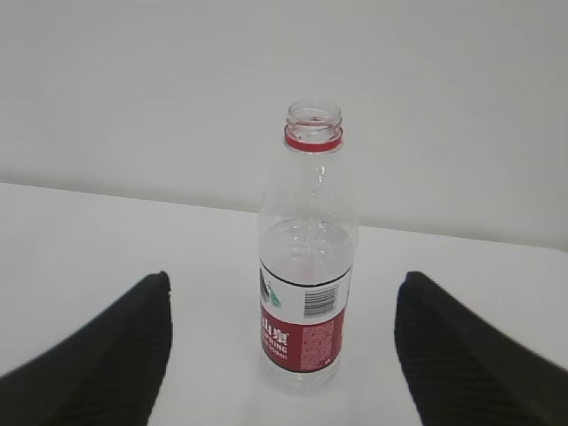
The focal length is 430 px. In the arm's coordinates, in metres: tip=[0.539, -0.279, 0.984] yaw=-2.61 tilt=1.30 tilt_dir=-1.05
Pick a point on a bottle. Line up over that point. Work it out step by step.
Bottle: pixel (306, 294)
Where the gripper would land: below the image
Error right in the image ≈ 0.022 m
Error up in the image ≈ 0.090 m
Image right, in the arm's axes = (cos(yaw), sin(yaw)) = (cos(-2.61), sin(-2.61)) = (-0.862, -0.507)
Image up, in the arm's axes = (-sin(yaw), cos(yaw)) = (0.507, -0.862)
Move = error right × image right + error up × image up = 0.022 × (-0.862, -0.507) + 0.090 × (0.507, -0.862) = (0.027, -0.089) m
New position = tip + move = (0.539, -0.279) + (0.027, -0.089) = (0.566, -0.368) m
Length of the move = √(0.027² + (-0.089)²) = 0.093 m
Lined up to begin with (within 0.02 m)? 0.093 ≥ 0.02, so no
